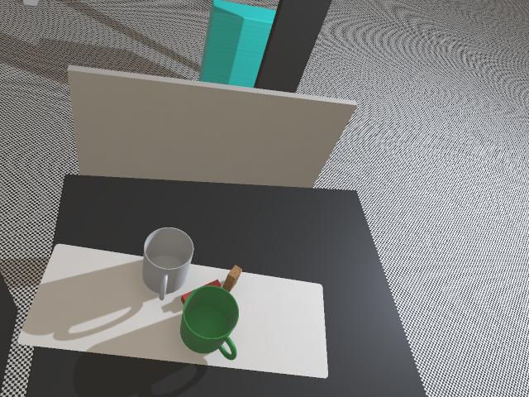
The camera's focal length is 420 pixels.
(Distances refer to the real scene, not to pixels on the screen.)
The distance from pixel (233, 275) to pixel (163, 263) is 15.6 centimetres.
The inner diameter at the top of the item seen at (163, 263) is 8.7 centimetres.
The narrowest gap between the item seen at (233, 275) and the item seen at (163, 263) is 7.6 centimetres.
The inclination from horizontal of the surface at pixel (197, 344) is 87 deg.
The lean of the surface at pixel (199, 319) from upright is 90 deg.
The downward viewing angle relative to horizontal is 49 deg.
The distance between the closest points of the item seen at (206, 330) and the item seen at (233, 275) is 4.6 centimetres.
